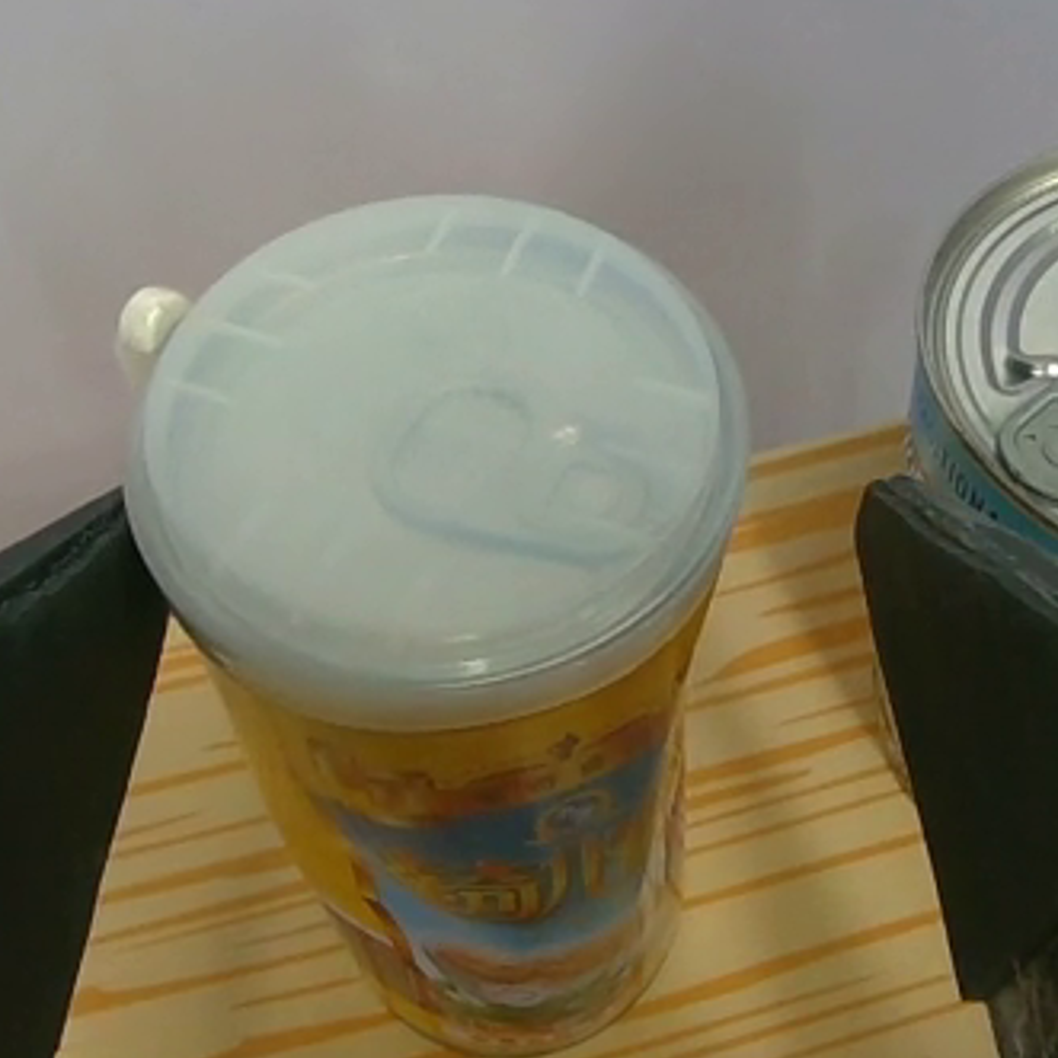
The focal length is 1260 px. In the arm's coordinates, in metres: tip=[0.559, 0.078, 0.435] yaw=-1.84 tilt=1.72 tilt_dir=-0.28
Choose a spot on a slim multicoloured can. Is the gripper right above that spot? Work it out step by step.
Slim multicoloured can: at (433, 493)
Where the gripper would land: (520, 506)
Error right in the picture: about -0.008 m
Error up in the picture: about -0.013 m
Picture right, in the arm's axes = (cos(yaw), sin(yaw)) = (cos(-1.84), sin(-1.84)) = (-0.266, -0.964)
Picture up, in the arm's axes = (-sin(yaw), cos(yaw)) = (0.964, -0.266)
Move = error right * picture right + error up * picture up = -0.008 * (-0.266, -0.964) + (-0.013) * (0.964, -0.266) = (-0.010, 0.011) m
New position = tip + move = (0.559, 0.078) + (-0.010, 0.011) = (0.549, 0.089) m
Distance to move = sqrt((-0.010)^2 + 0.011^2) = 0.015 m
Lined up (within 0.02 m)? 0.015 < 0.02, so yes
